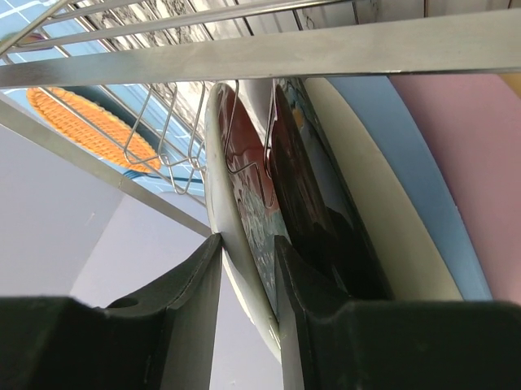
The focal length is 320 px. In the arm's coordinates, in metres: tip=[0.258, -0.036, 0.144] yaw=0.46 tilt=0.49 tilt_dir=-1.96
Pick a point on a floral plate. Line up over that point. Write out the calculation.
Floral plate: pixel (244, 195)
Spot straight below the gripper: (250, 235)
Error right in the image ≈ -0.009 m
Error up in the image ≈ 0.004 m
Image right, in the arm's axes = (cos(yaw), sin(yaw)) = (cos(0.46), sin(0.46)) = (0.896, 0.444)
Image up, in the arm's axes = (-sin(yaw), cos(yaw)) = (-0.444, 0.896)
Move = error right × image right + error up × image up = -0.009 × (0.896, 0.444) + 0.004 × (-0.444, 0.896) = (-0.010, 0.000) m
Goal = tip + move = (0.258, -0.036) + (-0.010, 0.000) = (0.248, -0.036) m
Distance to move = √((-0.010)² + 0.000²) = 0.010 m
Lined up already (within 0.02 m)? 0.010 < 0.02, so yes
